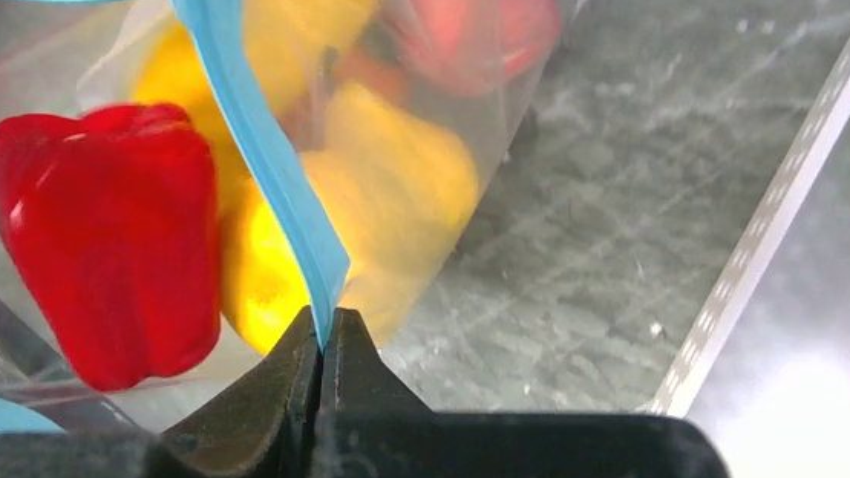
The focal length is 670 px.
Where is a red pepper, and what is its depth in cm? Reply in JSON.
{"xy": [100, 180], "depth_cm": 18.4}
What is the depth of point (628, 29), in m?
0.318
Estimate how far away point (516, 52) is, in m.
0.320
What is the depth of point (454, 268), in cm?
34.6
